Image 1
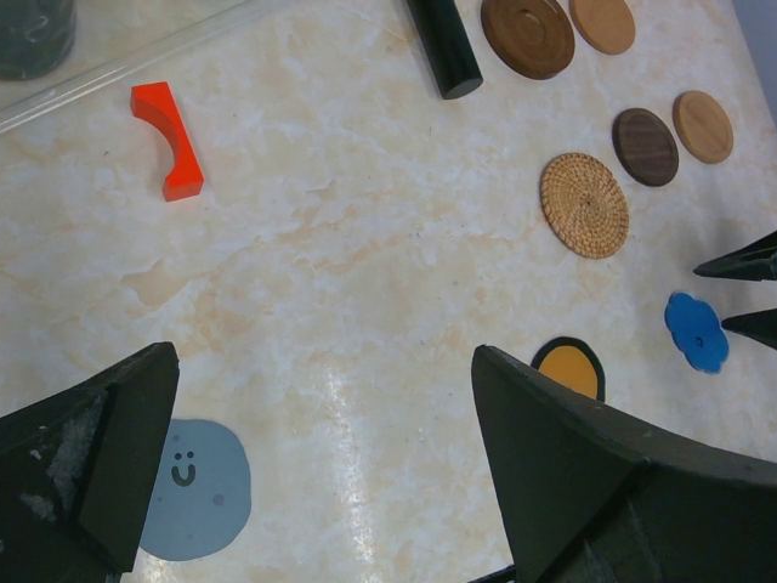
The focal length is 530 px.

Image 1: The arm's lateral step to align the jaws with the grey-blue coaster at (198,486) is 7.7 cm to the left.
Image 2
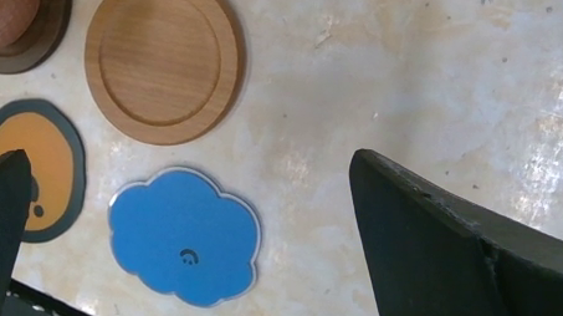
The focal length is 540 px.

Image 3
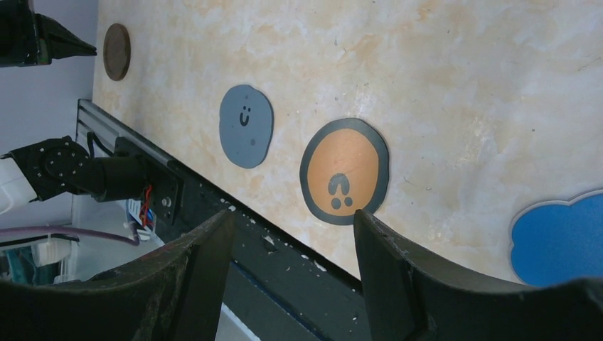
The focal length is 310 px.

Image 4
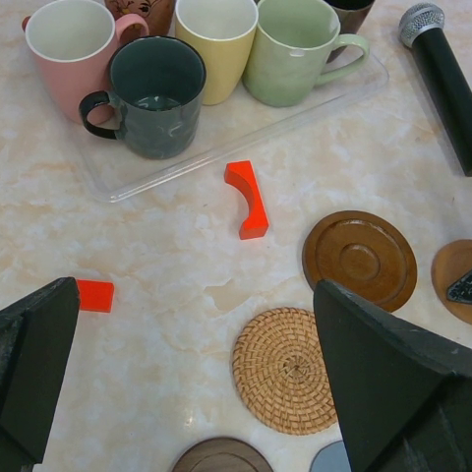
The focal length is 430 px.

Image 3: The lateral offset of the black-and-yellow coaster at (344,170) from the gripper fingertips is 3.9 cm to the right.
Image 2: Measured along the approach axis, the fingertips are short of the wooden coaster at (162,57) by 11.1 cm.
